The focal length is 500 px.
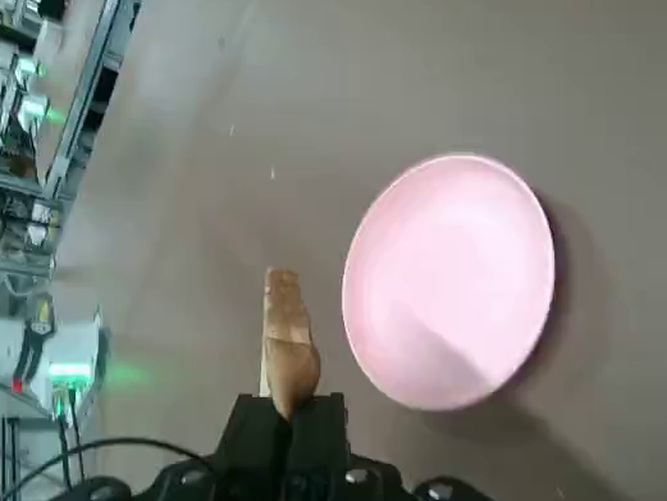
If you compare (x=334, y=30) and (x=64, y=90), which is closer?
(x=334, y=30)

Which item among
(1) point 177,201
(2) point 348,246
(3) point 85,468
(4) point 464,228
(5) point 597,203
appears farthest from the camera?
(3) point 85,468

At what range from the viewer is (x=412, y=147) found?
47.5 cm

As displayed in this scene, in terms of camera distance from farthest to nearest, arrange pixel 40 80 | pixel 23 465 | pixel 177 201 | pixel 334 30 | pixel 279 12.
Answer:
pixel 40 80 > pixel 23 465 > pixel 177 201 > pixel 279 12 > pixel 334 30

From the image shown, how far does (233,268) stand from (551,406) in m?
0.467

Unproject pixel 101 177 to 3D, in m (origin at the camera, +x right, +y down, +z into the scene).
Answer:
(-0.657, -0.207, 1.391)

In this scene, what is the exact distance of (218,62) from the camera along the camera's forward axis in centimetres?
89.8

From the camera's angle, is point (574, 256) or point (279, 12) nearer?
point (574, 256)

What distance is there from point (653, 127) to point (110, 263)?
1096mm

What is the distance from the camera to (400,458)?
40.3cm

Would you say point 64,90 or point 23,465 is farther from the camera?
point 64,90

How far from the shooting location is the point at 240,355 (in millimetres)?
625

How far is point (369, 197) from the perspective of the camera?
19.89 inches

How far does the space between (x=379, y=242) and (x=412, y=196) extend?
0.052 metres

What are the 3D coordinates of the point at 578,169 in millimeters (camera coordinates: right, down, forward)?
(169, -56, 347)

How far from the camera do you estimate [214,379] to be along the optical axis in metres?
0.660

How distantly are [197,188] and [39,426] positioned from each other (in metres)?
1.524

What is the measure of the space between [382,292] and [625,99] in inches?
9.22

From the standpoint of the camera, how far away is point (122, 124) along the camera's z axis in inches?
52.69

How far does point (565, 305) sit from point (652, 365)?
0.062 meters

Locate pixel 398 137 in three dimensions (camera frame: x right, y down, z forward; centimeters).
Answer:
(6.4, -11.1, 49.2)

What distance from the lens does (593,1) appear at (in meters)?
0.369

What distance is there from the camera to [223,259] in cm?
71.6
